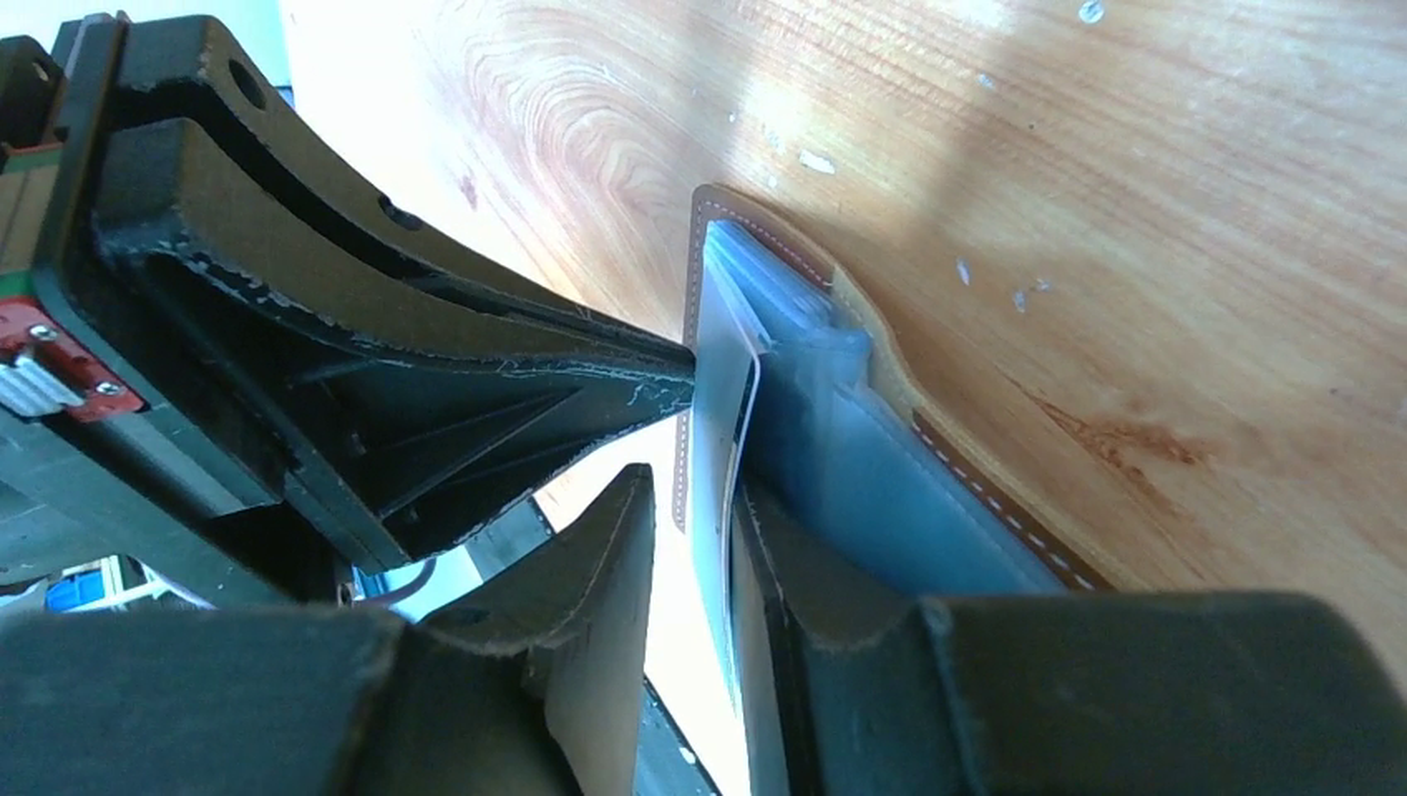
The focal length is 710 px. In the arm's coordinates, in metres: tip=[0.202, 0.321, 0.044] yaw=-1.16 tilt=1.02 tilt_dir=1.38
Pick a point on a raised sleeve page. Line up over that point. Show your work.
Raised sleeve page: pixel (717, 390)
Where the gripper would land: (787, 438)
Offset right in the picture ≈ -0.003 m
Offset up in the picture ≈ 0.016 m
Picture right, in the arm's axes = (cos(yaw), sin(yaw)) = (cos(-1.16), sin(-1.16)) = (0.399, -0.917)
Picture up, in the arm's axes = (-sin(yaw), cos(yaw)) = (0.917, 0.399)
Move = offset right · picture right + offset up · picture up = -0.003 · (0.399, -0.917) + 0.016 · (0.917, 0.399) = (0.013, 0.009) m
Goal = tip + move = (0.202, 0.321) + (0.013, 0.009) = (0.215, 0.330) m
Length of the move = √(0.013² + 0.009²) = 0.016 m
Lined up before the move (within 0.02 m)? 0.016 < 0.02, so yes
